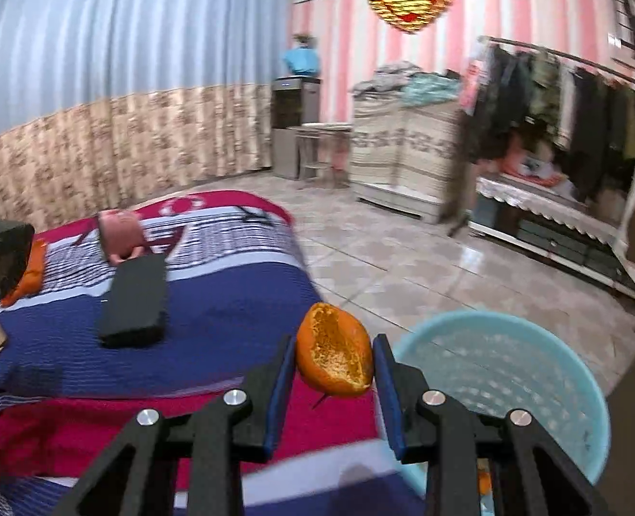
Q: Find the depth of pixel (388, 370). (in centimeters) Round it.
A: 9 cm
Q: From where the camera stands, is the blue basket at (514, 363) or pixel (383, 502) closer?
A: pixel (383, 502)
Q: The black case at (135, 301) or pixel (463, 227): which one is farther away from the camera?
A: pixel (463, 227)
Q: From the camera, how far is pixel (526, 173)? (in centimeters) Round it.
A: 165 cm
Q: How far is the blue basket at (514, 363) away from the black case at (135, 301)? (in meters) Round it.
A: 0.46 m
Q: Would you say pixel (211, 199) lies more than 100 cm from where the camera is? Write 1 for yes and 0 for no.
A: 0
